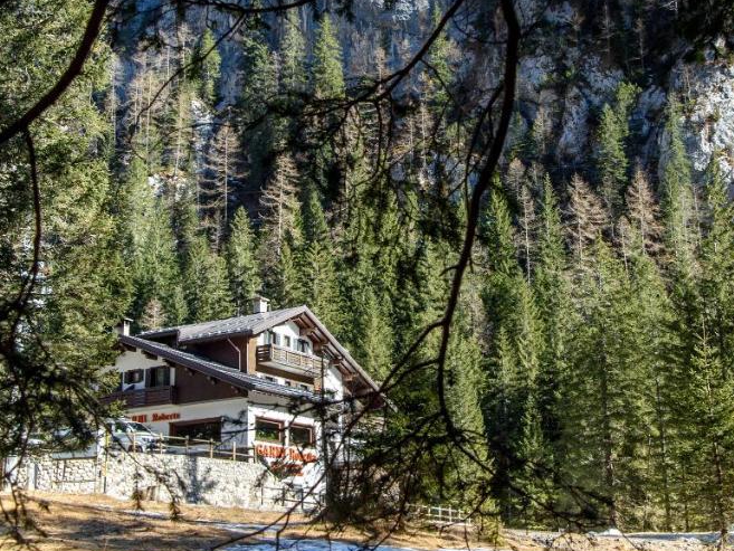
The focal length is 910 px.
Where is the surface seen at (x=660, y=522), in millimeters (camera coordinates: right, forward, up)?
(9989, 31001, -8348)

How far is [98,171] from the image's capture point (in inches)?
630

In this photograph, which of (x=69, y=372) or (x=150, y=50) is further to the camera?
(x=150, y=50)

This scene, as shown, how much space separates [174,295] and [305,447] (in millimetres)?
51251

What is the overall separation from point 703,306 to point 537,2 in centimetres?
2483

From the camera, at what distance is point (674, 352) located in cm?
2598

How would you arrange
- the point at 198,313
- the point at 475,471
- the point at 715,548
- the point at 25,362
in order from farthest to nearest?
the point at 198,313 > the point at 715,548 > the point at 475,471 > the point at 25,362

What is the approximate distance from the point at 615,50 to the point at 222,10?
7.04ft

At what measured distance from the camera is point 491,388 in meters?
39.5

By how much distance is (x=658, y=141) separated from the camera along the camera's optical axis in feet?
224

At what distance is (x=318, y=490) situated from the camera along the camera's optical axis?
2.89m

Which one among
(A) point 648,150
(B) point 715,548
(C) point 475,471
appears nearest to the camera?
(C) point 475,471

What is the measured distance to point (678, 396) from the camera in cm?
2475

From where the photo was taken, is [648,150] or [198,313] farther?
[648,150]

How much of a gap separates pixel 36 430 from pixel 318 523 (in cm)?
85

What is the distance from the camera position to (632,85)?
19.4 ft

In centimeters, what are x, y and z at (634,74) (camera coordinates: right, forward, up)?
(137, 455, 103)

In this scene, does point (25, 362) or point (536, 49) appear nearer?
point (25, 362)

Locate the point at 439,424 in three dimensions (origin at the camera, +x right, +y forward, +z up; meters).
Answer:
(0.21, 2.68, -0.43)

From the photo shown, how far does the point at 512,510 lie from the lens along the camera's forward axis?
8.16 feet

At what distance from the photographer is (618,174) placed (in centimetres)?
5642

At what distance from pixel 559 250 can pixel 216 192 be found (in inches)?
1113

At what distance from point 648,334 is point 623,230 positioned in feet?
71.0
